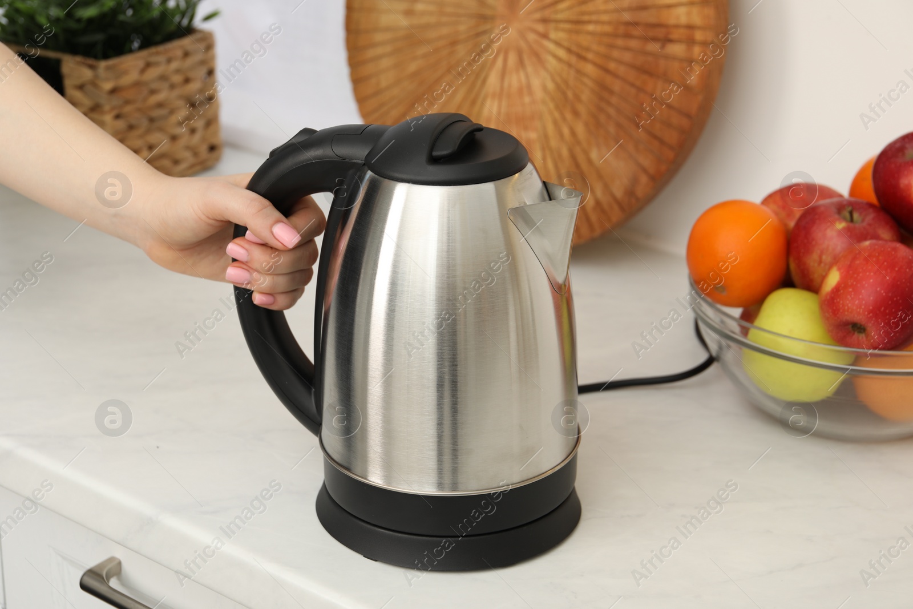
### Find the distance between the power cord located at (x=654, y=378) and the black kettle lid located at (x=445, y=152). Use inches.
11.3 inches

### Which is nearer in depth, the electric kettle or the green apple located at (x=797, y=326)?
The electric kettle

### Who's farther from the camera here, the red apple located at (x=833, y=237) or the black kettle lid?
The red apple

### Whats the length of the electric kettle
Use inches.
8.8 inches

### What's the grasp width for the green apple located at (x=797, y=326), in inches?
2.7 inches

